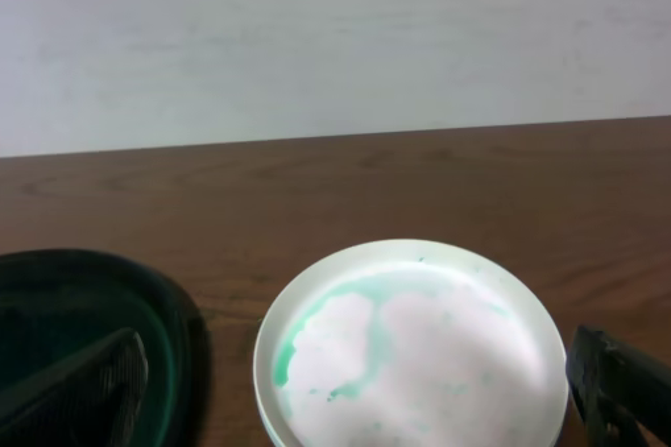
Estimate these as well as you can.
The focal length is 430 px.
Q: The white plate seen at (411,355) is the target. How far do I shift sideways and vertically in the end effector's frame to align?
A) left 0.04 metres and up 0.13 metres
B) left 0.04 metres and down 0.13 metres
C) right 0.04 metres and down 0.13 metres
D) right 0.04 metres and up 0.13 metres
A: C
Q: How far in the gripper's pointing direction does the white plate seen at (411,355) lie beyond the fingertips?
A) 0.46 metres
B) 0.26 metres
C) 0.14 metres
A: C
